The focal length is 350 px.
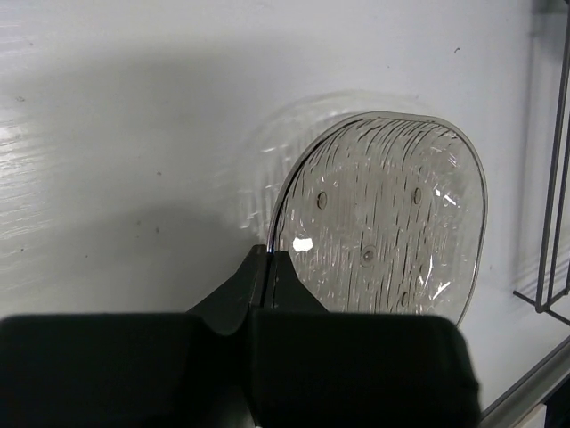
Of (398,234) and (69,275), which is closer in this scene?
(69,275)

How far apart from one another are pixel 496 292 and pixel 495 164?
10.1 centimetres

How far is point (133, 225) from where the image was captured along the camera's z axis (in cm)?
12.5

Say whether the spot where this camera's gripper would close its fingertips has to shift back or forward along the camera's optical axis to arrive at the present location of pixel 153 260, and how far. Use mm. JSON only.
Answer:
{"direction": "back", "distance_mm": 19}

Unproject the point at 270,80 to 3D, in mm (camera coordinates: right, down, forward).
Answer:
(-6, -55, 140)

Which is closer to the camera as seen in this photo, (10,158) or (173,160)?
(10,158)

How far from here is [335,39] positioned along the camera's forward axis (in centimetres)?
15.1

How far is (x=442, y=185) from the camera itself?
0.195 meters

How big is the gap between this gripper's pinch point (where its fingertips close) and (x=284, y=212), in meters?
0.020

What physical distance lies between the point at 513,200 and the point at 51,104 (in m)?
0.277

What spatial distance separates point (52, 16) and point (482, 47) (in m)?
0.211

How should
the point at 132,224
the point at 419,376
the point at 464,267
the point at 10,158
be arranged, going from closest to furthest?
the point at 419,376 < the point at 10,158 < the point at 132,224 < the point at 464,267

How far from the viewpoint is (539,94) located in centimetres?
23.9

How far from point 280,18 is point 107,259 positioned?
4.43 inches

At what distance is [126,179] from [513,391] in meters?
0.372

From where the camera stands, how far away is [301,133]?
15.1 centimetres

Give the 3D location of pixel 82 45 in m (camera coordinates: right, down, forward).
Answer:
(-0.063, -0.053, 0.107)

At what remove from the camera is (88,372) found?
0.100 ft

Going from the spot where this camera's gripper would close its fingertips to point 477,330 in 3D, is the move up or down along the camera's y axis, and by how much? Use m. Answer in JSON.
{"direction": "down", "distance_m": 0.069}

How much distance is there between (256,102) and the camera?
13.8 cm

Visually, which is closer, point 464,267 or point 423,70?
point 423,70

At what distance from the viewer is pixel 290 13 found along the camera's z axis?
13.8 cm

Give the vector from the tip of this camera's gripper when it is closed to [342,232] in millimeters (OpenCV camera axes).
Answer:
(34, -9, 19)

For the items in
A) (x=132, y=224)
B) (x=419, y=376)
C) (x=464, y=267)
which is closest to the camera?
(x=419, y=376)

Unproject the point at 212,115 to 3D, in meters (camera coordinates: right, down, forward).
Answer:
(-0.027, -0.038, 0.131)

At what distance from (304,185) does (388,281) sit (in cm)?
7.6

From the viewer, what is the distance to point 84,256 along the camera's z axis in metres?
0.119
